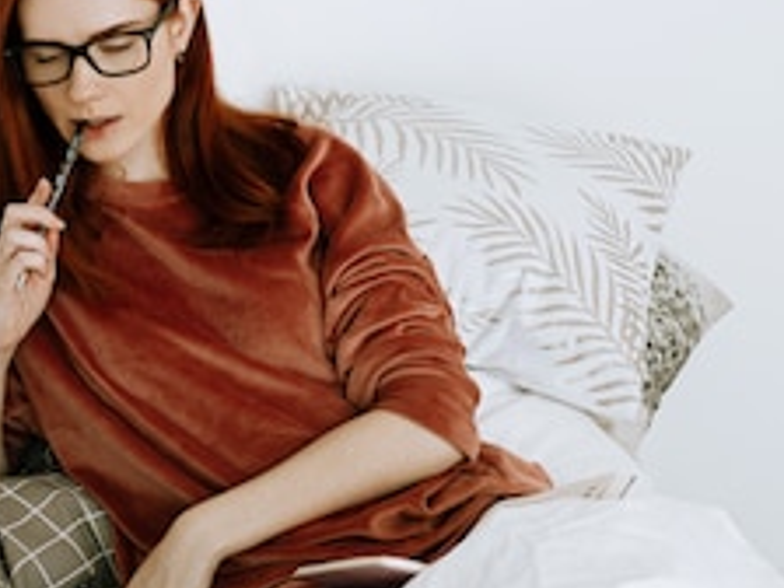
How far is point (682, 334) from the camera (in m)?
2.602
